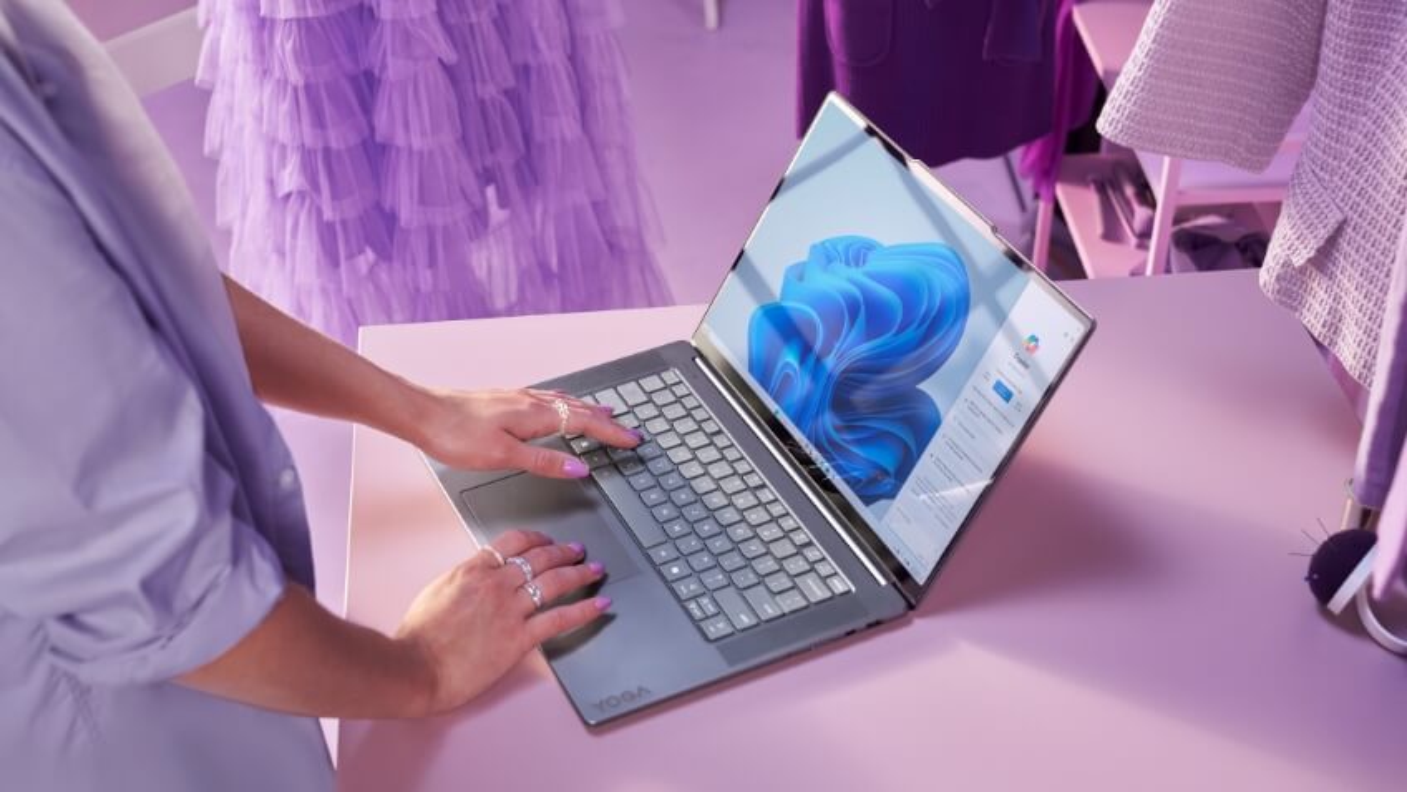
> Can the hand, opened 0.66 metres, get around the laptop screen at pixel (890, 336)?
yes
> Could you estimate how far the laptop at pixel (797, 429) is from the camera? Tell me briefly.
Estimated at 1.47 metres.
